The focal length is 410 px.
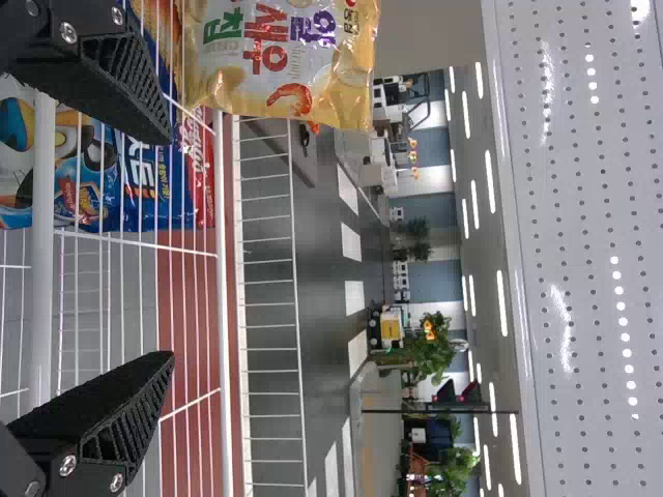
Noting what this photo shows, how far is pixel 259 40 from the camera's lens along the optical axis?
0.45 metres

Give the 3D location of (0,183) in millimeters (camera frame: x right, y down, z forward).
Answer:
(-354, -66, 427)

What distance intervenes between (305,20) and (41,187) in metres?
0.33

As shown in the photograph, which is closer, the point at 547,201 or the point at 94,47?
the point at 94,47

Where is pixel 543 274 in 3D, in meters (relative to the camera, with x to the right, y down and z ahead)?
(0.224, 0.031, 0.439)

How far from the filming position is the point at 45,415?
0.354ft

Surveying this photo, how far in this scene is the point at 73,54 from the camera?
9.3cm

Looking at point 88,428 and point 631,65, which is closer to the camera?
point 88,428

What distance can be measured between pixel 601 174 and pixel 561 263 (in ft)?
0.35

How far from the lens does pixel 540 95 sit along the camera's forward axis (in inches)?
17.99

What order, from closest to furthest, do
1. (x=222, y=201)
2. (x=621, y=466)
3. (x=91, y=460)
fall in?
(x=91, y=460) < (x=621, y=466) < (x=222, y=201)

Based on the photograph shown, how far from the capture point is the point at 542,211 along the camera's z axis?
44.6 cm

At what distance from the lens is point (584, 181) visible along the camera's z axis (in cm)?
44.0

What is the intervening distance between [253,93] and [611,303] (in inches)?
17.72

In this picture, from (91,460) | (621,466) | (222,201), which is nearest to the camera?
(91,460)

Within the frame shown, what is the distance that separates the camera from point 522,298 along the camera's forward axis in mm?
441

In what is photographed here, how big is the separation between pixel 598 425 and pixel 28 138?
66.1 cm

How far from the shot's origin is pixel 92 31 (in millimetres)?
98

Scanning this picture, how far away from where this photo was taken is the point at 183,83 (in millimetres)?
468

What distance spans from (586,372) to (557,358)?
30 mm

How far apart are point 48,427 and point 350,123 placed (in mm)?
446

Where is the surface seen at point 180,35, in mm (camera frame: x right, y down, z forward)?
(-183, -249, 477)

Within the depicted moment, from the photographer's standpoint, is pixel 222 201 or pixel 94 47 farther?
pixel 222 201
